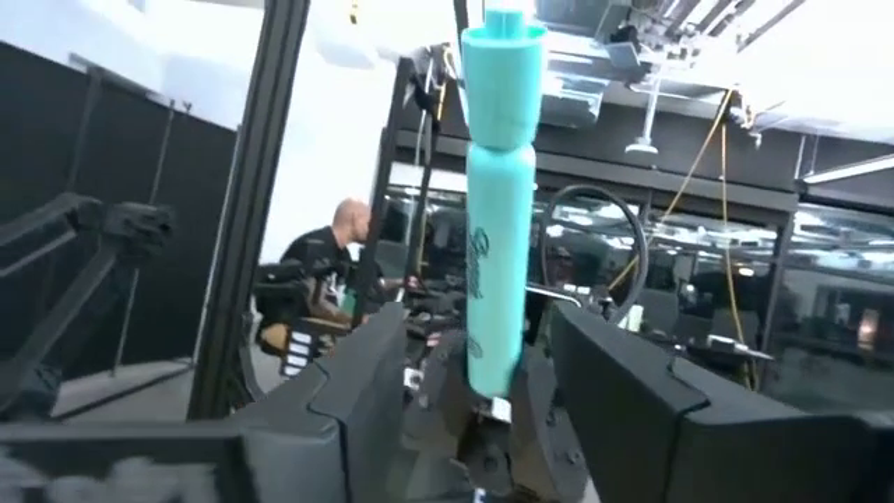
**offset fingertips→the blue marker, gripper frame, all three axes
(a) right: 0.2 centimetres, down: 6.0 centimetres and forward: 0.2 centimetres
(b) right: 0.2 centimetres, up: 6.0 centimetres and forward: 0.2 centimetres**
b

